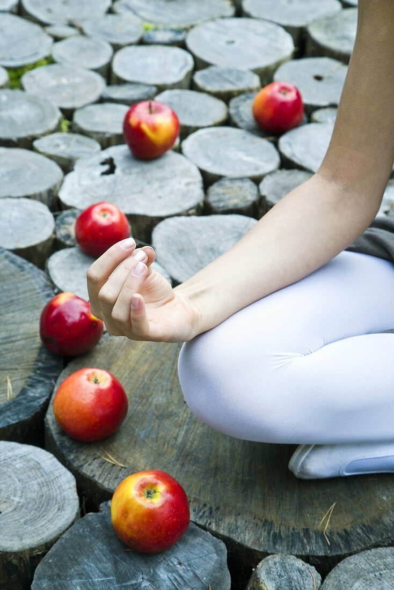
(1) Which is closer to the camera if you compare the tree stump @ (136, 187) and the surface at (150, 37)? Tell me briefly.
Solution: The closer one is the tree stump @ (136, 187).
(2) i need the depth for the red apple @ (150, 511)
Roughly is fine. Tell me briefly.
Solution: About 35 inches.
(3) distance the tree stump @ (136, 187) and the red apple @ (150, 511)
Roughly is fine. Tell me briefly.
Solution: Somewhere around 25 inches.
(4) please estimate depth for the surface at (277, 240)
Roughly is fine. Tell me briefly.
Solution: Somewhere near 37 inches.
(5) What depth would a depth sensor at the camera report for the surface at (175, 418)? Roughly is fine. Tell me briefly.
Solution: It's about 41 inches away.
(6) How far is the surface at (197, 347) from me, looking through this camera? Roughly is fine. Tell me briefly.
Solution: Around 36 inches.
